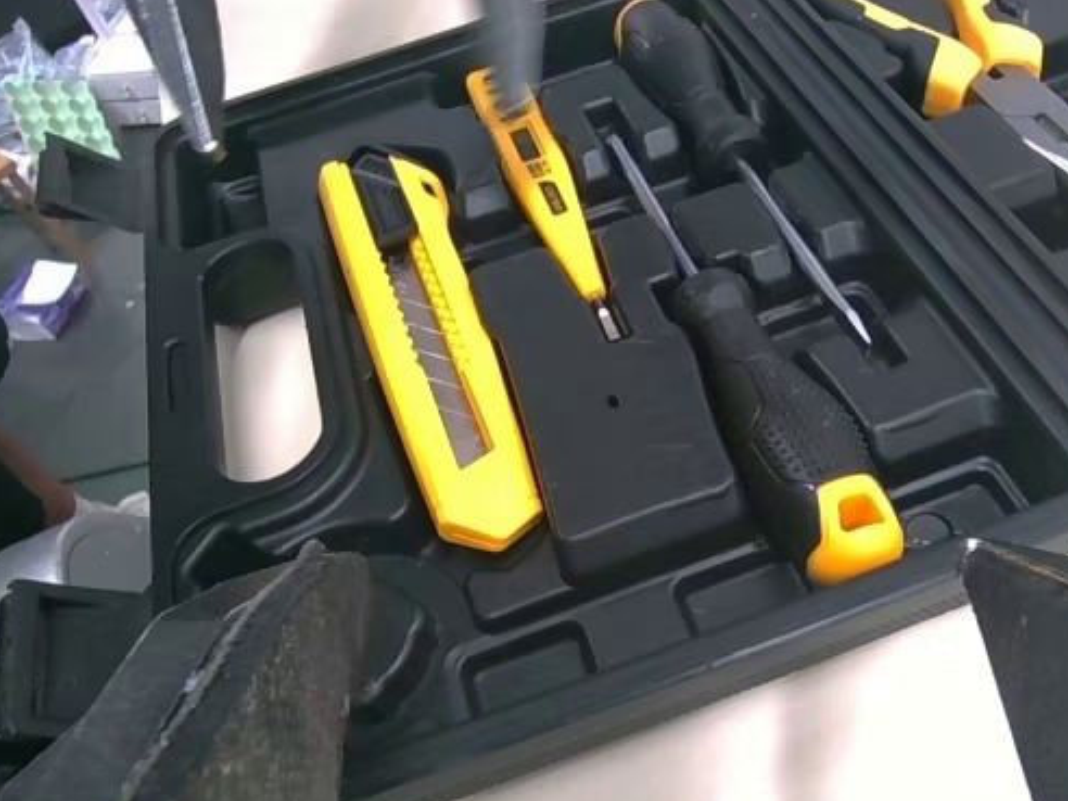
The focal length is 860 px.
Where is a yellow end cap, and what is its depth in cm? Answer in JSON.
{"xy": [838, 550], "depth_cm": 15.4}
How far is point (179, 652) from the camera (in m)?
0.07
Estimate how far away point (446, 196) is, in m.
0.23
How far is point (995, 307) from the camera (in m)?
0.18
